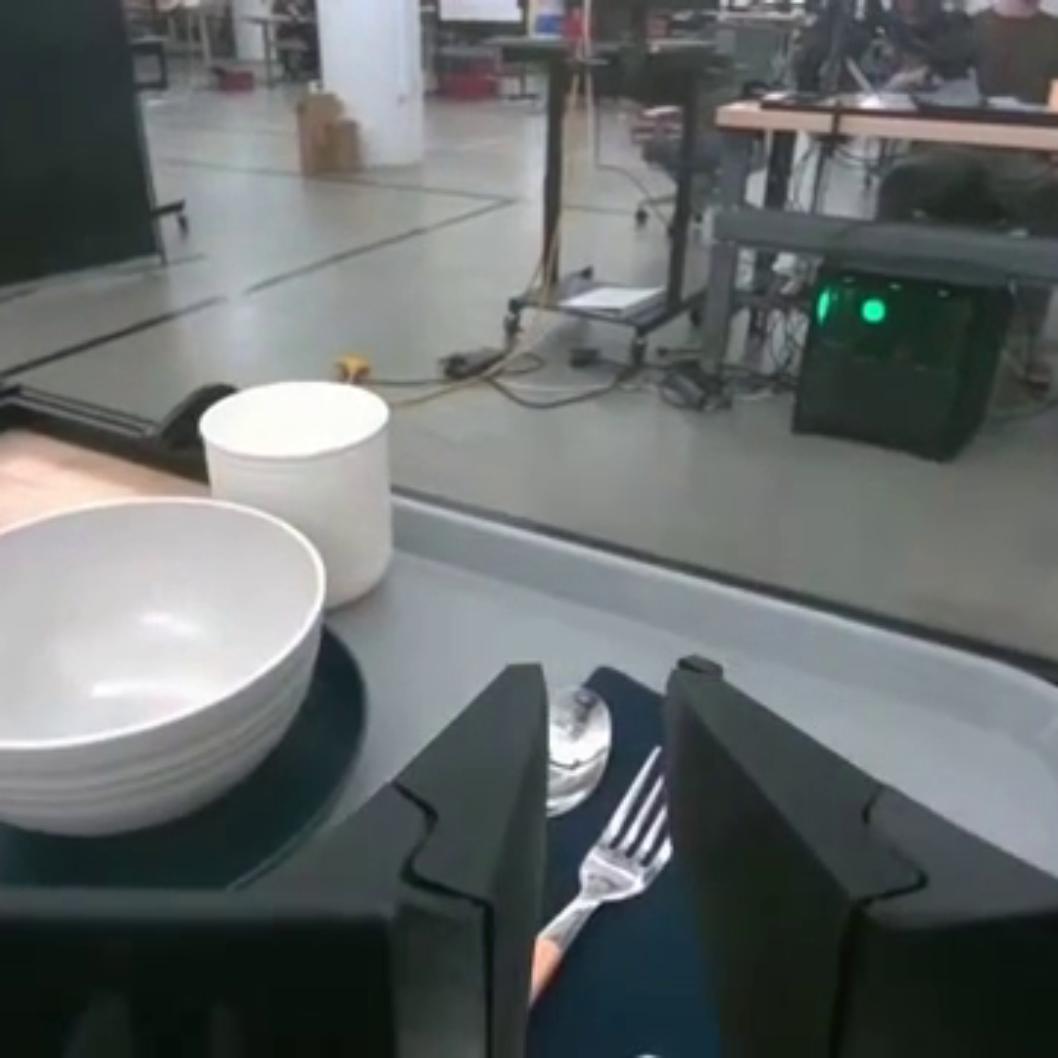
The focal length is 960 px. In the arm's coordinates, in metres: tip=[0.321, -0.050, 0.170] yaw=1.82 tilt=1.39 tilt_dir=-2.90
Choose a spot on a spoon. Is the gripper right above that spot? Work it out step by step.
Spoon: at (577, 706)
Going straight down, the gripper lands: below the image
Error right in the image ≈ 0.020 m
Error up in the image ≈ 0.203 m
Image right, in the arm's axes = (cos(yaw), sin(yaw)) = (cos(1.82), sin(1.82)) = (-0.247, 0.969)
Image up, in the arm's axes = (-sin(yaw), cos(yaw)) = (-0.969, -0.247)
Move = error right × image right + error up × image up = 0.020 × (-0.247, 0.969) + 0.203 × (-0.969, -0.247) = (-0.202, -0.031) m
Target = tip + move = (0.321, -0.050) + (-0.202, -0.031) = (0.119, -0.081) m
Length of the move = √((-0.202)² + (-0.031)²) = 0.204 m
Lined up (within 0.02 m)? 0.204 ≥ 0.02, so no
